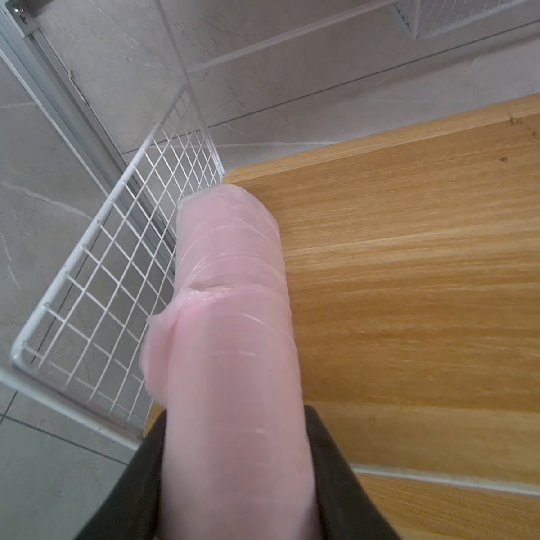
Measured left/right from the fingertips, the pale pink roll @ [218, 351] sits 5 millimetres to the left.
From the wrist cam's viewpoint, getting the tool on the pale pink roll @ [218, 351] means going up.
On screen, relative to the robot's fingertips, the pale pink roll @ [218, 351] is higher.
